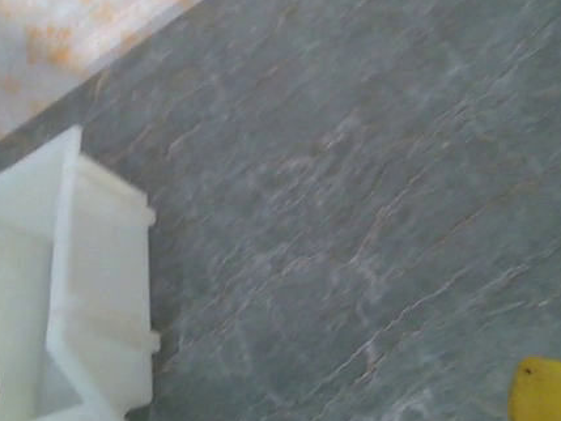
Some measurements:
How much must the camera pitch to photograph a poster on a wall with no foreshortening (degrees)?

Approximately 50°.

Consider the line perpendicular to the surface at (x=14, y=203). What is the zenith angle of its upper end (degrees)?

Approximately 88°.

